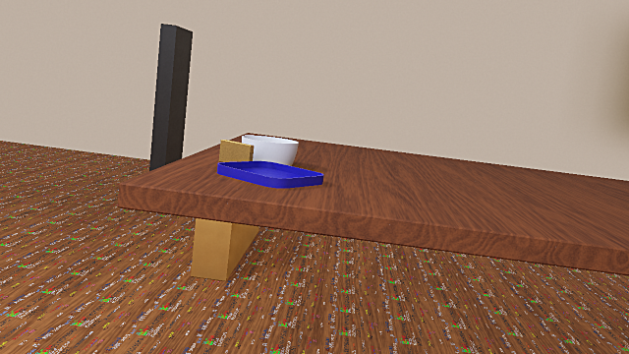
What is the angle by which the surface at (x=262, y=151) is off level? approximately 81°
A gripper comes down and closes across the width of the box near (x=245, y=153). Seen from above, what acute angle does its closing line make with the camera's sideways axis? approximately 57°
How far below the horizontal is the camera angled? approximately 9°
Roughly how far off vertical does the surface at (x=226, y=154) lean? approximately 0°
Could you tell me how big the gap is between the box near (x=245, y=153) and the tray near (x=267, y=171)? approximately 0.4 inches
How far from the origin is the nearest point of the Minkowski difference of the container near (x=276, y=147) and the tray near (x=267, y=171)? approximately 1.3 inches
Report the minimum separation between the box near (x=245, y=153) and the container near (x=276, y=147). approximately 1.1 inches
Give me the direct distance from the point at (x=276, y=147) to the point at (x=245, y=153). approximately 2.3 inches
